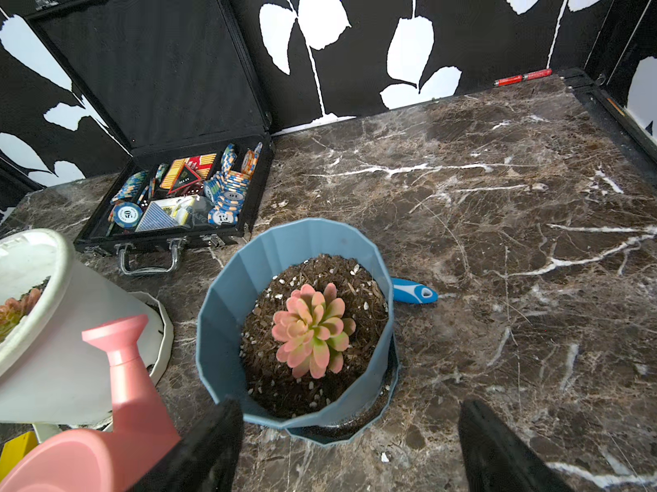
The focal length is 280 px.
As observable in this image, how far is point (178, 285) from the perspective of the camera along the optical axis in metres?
0.399

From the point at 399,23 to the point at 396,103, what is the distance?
0.116 meters

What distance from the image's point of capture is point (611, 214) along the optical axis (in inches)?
11.02

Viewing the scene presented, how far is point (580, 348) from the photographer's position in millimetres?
226

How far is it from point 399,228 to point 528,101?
28.9 cm

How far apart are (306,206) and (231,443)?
1.136 feet

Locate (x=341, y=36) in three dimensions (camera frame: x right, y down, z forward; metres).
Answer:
(0.021, -0.306, 0.440)

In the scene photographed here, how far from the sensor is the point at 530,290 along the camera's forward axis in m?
0.263

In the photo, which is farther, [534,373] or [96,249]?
[96,249]

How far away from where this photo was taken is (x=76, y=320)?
0.830 ft

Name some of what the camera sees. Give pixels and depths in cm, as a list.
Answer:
- pale pink rosette [312,330]: 19.2 cm
- blue-grey pot [229,297]: 22.4 cm

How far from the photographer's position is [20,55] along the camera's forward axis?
1.623ft

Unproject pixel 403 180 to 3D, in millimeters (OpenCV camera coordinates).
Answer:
(108, -86, 388)

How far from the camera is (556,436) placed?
20.1 cm

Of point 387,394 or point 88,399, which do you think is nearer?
point 387,394

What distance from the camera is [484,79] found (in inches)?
18.48

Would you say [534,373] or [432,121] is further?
[432,121]

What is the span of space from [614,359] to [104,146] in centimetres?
86.8
